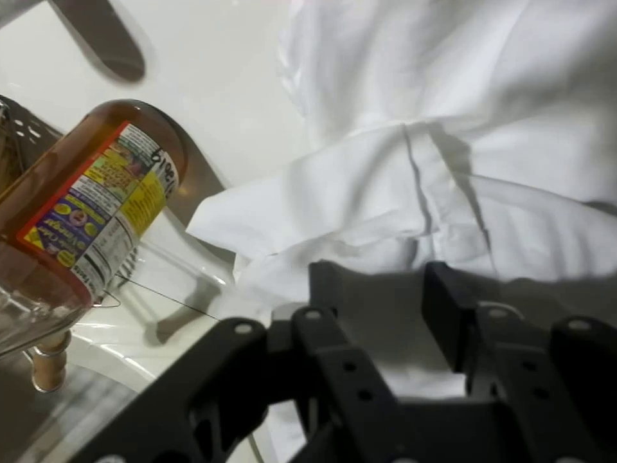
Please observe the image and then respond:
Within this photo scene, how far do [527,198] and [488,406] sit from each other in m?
0.085

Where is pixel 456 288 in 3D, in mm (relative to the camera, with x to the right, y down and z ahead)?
(45, 18, 146)

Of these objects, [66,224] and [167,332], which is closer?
[66,224]

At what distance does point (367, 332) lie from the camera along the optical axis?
174mm

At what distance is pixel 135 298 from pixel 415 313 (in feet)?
1.278

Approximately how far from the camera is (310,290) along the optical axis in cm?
14.5

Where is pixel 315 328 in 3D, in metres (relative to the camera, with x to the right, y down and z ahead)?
(0.002, 0.025, 0.120)

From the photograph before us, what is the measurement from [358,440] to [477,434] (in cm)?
2.7

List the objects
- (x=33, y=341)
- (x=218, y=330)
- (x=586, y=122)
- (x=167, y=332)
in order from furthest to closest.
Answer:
(x=167, y=332), (x=33, y=341), (x=586, y=122), (x=218, y=330)

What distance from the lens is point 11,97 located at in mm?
333

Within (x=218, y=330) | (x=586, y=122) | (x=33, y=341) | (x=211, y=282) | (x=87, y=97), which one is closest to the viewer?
(x=218, y=330)

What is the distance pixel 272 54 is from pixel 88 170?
11.5 cm

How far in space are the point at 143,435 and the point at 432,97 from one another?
0.149 m

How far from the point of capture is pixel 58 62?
0.292m

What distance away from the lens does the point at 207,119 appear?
0.285m

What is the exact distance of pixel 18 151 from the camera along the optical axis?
0.364m

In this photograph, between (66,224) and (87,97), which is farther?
(87,97)

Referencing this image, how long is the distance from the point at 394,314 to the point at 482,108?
7.9cm

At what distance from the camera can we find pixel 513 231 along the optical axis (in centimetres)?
15.8

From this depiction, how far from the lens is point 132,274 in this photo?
0.485m

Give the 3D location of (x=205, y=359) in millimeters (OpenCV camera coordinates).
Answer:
(-23, 29, 105)

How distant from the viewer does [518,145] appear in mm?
160
